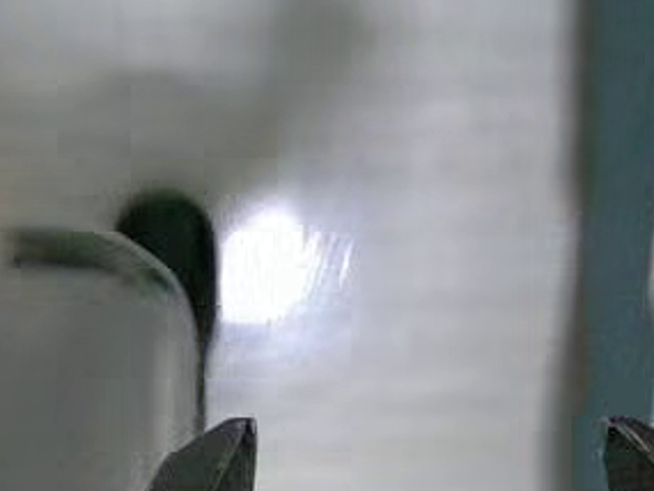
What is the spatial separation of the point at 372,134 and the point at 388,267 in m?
0.087

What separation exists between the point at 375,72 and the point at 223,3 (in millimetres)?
101

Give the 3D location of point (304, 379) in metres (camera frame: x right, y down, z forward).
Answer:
(-0.015, 0.091, 0.622)

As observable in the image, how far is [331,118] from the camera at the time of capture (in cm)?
60.2

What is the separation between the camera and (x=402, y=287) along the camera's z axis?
2.034 ft

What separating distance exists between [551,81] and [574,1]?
0.169 feet

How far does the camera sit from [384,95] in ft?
1.966

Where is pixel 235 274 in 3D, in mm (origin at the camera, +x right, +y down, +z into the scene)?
(-60, 20, 608)

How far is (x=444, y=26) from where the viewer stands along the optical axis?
0.603m

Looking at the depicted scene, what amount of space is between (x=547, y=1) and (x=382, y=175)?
0.152m

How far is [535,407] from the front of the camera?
2.100 feet

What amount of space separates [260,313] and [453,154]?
163mm

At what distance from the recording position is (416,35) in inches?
23.64

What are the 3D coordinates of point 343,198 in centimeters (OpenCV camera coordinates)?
(1.1, -2.9, 61.0)

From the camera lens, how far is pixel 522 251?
2.037ft

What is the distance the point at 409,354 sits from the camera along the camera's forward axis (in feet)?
2.052

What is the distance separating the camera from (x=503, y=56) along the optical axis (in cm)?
60.9
